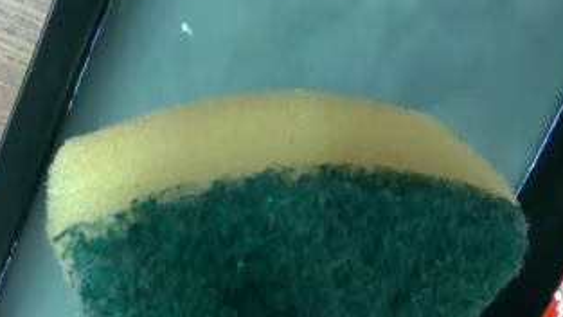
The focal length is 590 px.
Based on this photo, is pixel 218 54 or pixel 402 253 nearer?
pixel 402 253

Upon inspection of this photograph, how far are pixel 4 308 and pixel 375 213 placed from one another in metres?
0.19

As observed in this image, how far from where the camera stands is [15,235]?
8.25 inches

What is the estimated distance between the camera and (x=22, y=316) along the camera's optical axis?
21.7cm

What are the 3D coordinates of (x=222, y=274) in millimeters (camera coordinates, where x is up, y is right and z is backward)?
(-14, -7, -70)

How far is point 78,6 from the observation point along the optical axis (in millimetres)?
180

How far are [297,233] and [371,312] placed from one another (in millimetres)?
16

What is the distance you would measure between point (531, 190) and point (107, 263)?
0.646ft

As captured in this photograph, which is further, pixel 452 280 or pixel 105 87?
pixel 105 87

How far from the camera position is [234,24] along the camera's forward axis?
20.9cm

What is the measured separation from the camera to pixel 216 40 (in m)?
0.21

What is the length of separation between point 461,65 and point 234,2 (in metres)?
0.09

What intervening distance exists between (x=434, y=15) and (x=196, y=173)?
0.17m

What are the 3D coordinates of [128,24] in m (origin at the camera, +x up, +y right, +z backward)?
(0.046, -0.053, -0.204)

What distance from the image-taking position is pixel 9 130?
0.17 metres

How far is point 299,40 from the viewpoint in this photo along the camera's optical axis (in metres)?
0.21

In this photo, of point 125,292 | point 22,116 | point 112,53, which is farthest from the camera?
point 112,53

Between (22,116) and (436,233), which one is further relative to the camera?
(22,116)

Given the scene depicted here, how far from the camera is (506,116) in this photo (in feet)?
0.74

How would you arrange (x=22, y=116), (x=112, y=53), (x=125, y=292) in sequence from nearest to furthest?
(x=125, y=292) < (x=22, y=116) < (x=112, y=53)

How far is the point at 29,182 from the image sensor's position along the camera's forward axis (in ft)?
0.66

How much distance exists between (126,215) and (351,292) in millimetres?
29

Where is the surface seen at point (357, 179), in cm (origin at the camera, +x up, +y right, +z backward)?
(-0.3, 0.9, -7.0)
